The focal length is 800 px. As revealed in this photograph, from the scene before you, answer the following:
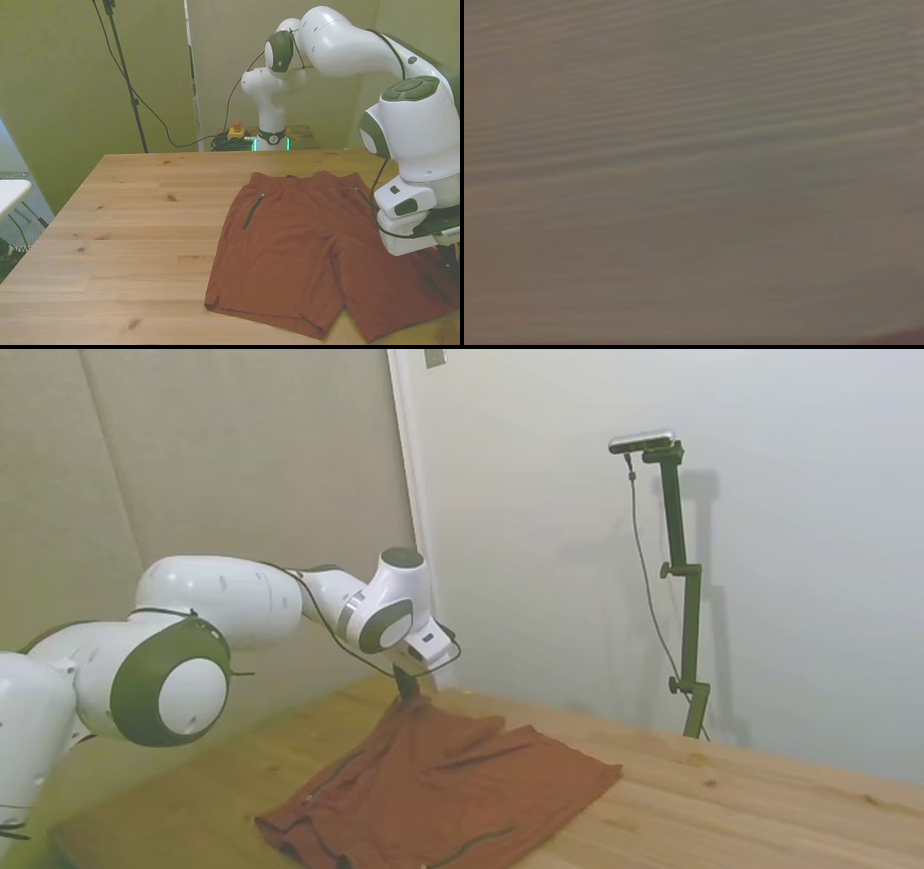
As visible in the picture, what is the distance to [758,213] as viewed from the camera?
244 millimetres

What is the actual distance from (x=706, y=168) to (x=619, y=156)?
34mm

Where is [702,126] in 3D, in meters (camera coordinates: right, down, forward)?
(0.003, -0.015, 0.261)

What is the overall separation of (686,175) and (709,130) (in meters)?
0.016

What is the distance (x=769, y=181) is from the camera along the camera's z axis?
0.245 meters

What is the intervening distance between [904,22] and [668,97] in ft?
0.268

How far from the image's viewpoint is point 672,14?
0.277m

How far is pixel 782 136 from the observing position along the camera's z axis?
24.6 cm

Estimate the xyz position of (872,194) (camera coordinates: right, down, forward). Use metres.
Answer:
(0.051, 0.006, 0.228)

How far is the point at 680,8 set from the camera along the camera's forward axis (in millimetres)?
276

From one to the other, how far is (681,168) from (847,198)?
0.188ft

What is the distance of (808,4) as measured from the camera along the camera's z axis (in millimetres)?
253

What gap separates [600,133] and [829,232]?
9.2 centimetres

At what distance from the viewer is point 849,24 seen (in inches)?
9.63

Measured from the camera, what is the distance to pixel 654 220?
0.261 m

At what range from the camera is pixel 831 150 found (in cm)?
23.8

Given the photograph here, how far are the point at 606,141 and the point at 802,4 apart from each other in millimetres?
82

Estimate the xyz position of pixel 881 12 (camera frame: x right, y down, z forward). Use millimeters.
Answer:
(57, -49, 240)
